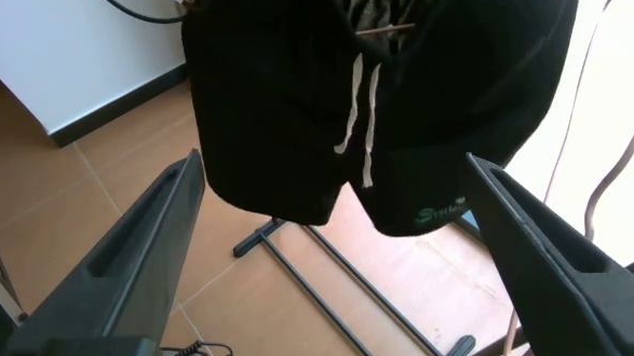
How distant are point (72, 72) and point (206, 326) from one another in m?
1.300

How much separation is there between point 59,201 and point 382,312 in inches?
55.62

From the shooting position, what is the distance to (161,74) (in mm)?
1853

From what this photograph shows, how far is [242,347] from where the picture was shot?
3.609 feet

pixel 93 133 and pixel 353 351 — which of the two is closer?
pixel 353 351

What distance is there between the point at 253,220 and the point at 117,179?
68.2cm

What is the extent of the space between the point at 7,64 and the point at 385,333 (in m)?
1.781

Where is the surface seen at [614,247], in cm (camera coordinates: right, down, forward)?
(98.1, 23.1, 117.0)

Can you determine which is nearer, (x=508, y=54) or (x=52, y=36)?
(x=508, y=54)

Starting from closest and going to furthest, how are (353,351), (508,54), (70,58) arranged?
(508,54)
(353,351)
(70,58)

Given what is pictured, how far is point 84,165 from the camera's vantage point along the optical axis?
5.166 ft

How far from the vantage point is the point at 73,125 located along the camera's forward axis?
1659 mm

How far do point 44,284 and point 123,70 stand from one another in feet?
3.433

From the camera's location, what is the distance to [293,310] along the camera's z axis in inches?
45.71

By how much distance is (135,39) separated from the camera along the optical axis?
1661 millimetres

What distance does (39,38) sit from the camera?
139.0 centimetres

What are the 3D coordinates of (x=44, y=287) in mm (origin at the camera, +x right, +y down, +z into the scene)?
(-1001, 404, 1231)

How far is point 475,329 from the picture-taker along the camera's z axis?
1101 mm

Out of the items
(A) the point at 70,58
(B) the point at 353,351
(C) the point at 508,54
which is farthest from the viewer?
(A) the point at 70,58

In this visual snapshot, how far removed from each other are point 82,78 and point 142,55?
298 mm

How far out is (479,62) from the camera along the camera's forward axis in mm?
346

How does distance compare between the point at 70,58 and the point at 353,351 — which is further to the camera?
the point at 70,58

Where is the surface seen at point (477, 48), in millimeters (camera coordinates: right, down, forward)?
(155, -125, 340)
